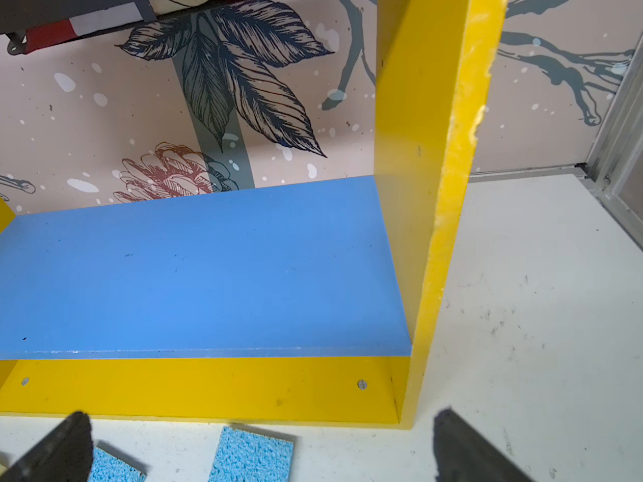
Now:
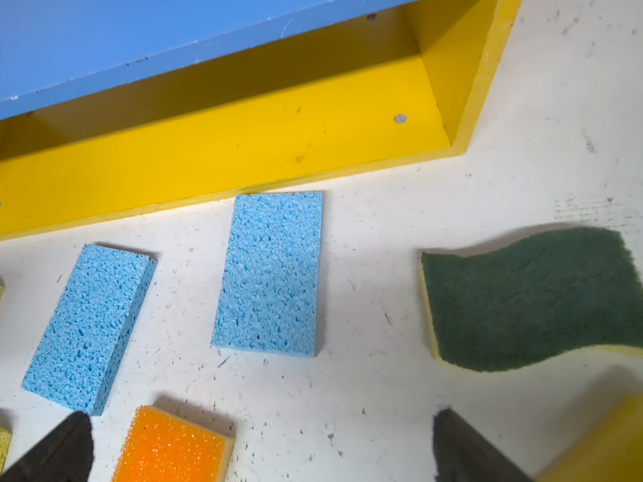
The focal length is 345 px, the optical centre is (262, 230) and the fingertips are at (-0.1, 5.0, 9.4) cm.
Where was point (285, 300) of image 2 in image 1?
out of view
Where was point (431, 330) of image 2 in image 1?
out of view
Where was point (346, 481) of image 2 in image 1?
out of view
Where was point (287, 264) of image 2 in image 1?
out of view
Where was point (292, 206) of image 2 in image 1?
[267, 451]
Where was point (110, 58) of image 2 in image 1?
[148, 342]
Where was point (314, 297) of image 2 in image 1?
out of view
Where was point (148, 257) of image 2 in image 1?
[139, 472]
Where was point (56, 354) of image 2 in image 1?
out of view
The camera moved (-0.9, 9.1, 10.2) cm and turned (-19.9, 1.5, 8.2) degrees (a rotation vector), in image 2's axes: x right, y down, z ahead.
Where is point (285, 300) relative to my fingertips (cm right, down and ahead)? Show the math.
Same point in image 1: out of view, so can't triangulate
Estimated depth ≈ 24.8 cm
Right of the camera ≈ 1.6 cm
Down from the camera ≈ 4.7 cm
Offset = (right, down, depth) - fingertips = (1.6, 4.7, 24.8) - (-0.1, 5.0, 9.4) = (1.7, -0.3, 15.4) cm
Would closing now pinch that exact spot? no
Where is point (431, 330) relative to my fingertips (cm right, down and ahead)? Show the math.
Same point in image 1: out of view, so can't triangulate
Estimated depth ≈ 22.1 cm
Right of the camera ≈ 10.9 cm
Down from the camera ≈ 6.0 cm
Offset = (right, down, depth) - fingertips = (10.9, 6.0, 22.1) - (-0.1, 5.0, 9.4) = (11.0, 1.0, 12.7) cm
Would closing now pinch that exact spot? no
